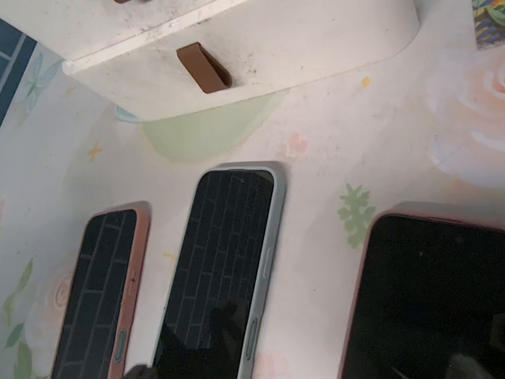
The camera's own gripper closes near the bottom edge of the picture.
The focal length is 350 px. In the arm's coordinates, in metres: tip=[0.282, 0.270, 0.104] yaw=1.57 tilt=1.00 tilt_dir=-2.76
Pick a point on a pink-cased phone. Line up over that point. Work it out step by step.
Pink-cased phone: pixel (390, 212)
Going straight down, the gripper lands at: (388, 367)
Error right in the picture ≈ 0.010 m
Error up in the picture ≈ 0.067 m
Picture right, in the arm's axes = (cos(yaw), sin(yaw)) = (cos(1.57), sin(1.57)) = (0.001, 1.000)
Picture up, in the arm's axes = (-sin(yaw), cos(yaw)) = (-1.000, 0.001)
Move = error right · picture right + error up · picture up = 0.010 · (0.001, 1.000) + 0.067 · (-1.000, 0.001) = (-0.067, 0.010) m
New position = tip + move = (0.282, 0.270) + (-0.067, 0.010) = (0.215, 0.280) m
Distance to move = √((-0.067)² + 0.010²) = 0.068 m
Already lined up (within 0.02 m)? 0.068 ≥ 0.02, so no
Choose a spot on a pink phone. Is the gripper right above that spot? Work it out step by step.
Pink phone: pixel (446, 279)
Going straight down, the gripper lands at: (388, 367)
Error right in the picture ≈ 0.032 m
Error up in the picture ≈ 0.034 m
Picture right, in the arm's axes = (cos(yaw), sin(yaw)) = (cos(1.57), sin(1.57)) = (0.001, 1.000)
Picture up, in the arm's axes = (-sin(yaw), cos(yaw)) = (-1.000, 0.001)
Move = error right · picture right + error up · picture up = 0.032 · (0.001, 1.000) + 0.034 · (-1.000, 0.001) = (-0.034, 0.032) m
New position = tip + move = (0.282, 0.270) + (-0.034, 0.032) = (0.248, 0.302) m
Distance to move = √((-0.034)² + 0.032²) = 0.047 m
Lined up (within 0.02 m)? 0.047 ≥ 0.02, so no
